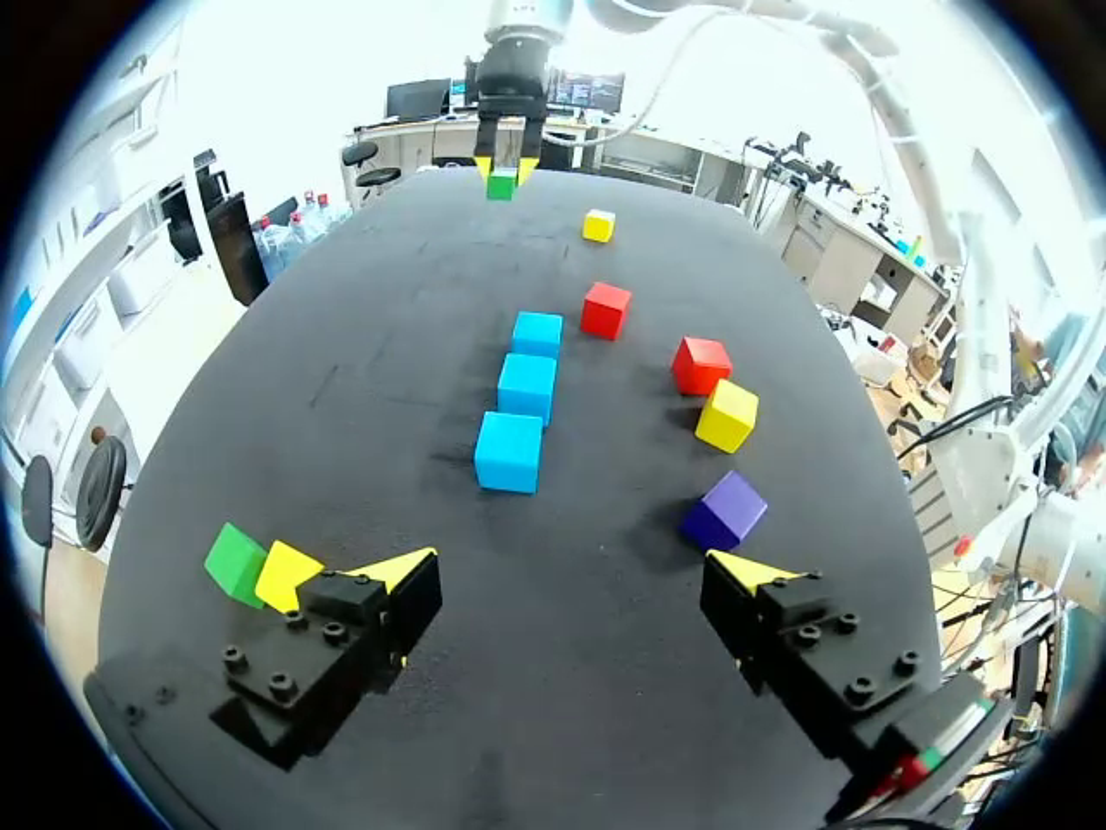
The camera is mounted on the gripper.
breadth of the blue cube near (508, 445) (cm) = 3.1
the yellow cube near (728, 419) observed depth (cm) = 20.7
